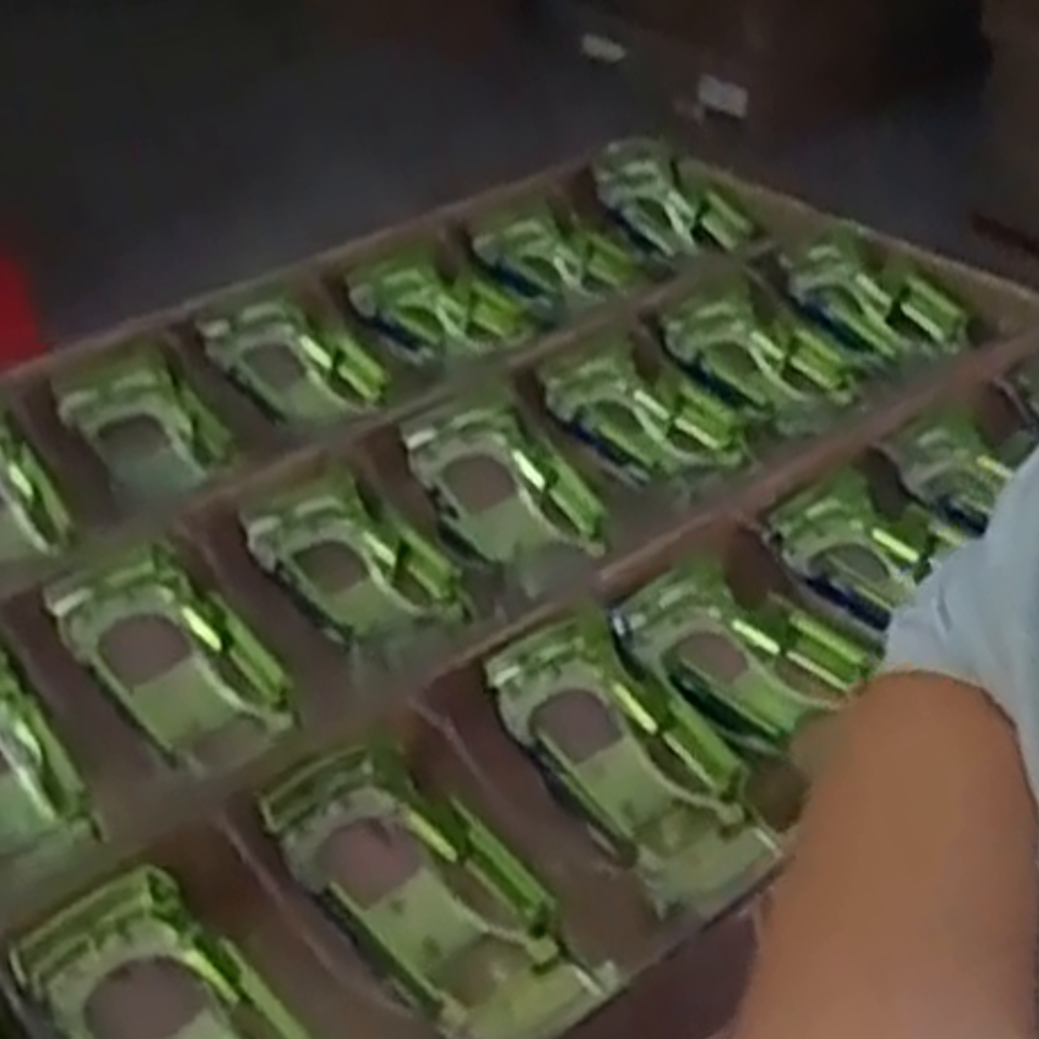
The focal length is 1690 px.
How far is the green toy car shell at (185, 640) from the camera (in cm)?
63.9
